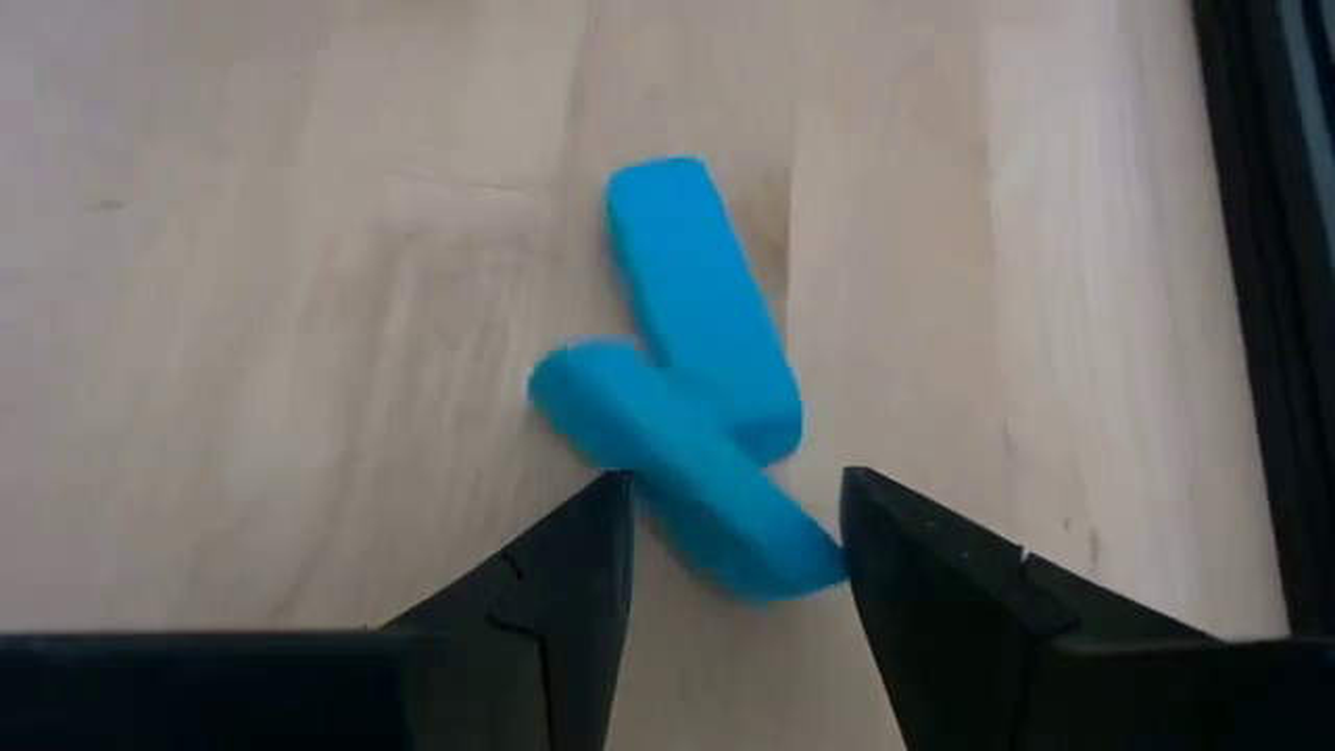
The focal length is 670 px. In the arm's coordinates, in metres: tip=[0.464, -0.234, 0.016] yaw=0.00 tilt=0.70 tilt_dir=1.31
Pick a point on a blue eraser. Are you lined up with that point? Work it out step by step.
Blue eraser: at (697, 301)
Spot straight below the gripper: (736, 491)
Error right in the image ≈ -0.007 m
Error up in the image ≈ 0.030 m
Image right, in the arm's axes = (cos(yaw), sin(yaw)) = (cos(0.00), sin(0.00)) = (1.000, 0.000)
Image up, in the arm's axes = (-sin(yaw), cos(yaw)) = (0.000, 1.000)
Move = error right × image right + error up × image up = -0.007 × (1.000, 0.000) + 0.030 × (0.000, 1.000) = (-0.007, 0.030) m
New position = tip + move = (0.464, -0.234) + (-0.007, 0.030) = (0.457, -0.204) m
Length of the move = √((-0.007)² + 0.030²) = 0.031 m
Lined up (within 0.02 m)? 0.031 ≥ 0.02, so no
